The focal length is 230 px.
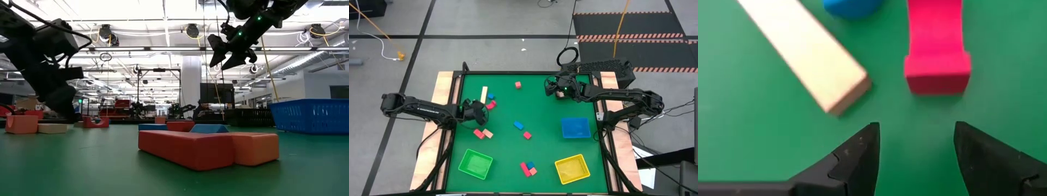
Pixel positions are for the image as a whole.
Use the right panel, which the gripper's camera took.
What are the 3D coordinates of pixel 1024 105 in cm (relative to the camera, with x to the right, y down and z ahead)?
(8.2, 0.4, 11.9)

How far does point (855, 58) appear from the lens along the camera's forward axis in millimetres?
152

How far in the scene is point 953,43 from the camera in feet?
0.373

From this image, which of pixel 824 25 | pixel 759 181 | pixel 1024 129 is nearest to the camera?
pixel 1024 129

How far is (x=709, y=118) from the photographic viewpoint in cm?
16.2

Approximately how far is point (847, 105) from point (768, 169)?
5.8cm

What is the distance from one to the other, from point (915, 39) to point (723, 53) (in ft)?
0.462

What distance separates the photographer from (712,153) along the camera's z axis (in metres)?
0.153

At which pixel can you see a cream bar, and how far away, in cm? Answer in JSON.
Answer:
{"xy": [799, 38], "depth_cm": 14.7}

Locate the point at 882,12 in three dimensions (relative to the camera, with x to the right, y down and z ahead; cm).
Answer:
(0.7, -5.8, 15.8)

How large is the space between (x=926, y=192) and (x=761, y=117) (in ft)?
0.358

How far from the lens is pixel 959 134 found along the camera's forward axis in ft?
0.312

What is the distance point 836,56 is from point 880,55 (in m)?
0.028

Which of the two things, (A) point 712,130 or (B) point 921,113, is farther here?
(A) point 712,130

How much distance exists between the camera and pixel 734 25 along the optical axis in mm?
184

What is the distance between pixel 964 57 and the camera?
107mm

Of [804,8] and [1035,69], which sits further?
[804,8]

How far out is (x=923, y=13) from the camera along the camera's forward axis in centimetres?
12.2

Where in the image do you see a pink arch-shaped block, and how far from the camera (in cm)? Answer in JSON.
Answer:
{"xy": [935, 35], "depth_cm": 11.7}
